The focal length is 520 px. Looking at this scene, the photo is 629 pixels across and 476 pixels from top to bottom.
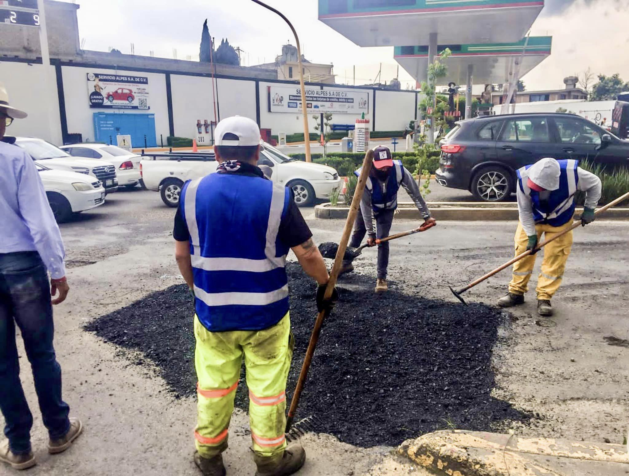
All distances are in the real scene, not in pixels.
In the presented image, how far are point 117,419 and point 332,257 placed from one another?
340 centimetres

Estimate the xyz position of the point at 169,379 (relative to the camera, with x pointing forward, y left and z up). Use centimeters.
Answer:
(383, 108, -105)

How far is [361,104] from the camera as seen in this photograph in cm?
3834

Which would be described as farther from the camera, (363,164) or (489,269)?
(489,269)

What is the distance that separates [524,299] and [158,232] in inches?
254

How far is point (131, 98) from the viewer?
25609 millimetres

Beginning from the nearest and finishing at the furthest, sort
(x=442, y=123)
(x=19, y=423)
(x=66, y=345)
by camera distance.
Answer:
(x=19, y=423) < (x=66, y=345) < (x=442, y=123)

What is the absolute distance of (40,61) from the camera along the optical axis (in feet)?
74.9

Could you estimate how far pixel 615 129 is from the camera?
90.5 ft

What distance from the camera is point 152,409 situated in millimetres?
3439

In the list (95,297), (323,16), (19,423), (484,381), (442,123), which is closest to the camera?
(19,423)

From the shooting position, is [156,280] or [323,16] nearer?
[156,280]

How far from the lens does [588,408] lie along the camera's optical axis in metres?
3.42

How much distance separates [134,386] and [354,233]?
349 centimetres

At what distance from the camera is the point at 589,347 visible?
4.36 meters

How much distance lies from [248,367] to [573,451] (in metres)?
1.62

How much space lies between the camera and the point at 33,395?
3.62 metres

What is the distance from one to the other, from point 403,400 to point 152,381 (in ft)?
5.97

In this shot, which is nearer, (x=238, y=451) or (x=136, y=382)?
(x=238, y=451)

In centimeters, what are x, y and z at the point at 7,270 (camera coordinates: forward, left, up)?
(266, 158, -16)

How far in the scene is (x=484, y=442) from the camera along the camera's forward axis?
2547 millimetres

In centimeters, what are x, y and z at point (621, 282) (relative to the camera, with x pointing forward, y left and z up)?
(603, -358, -52)

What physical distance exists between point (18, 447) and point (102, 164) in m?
11.3
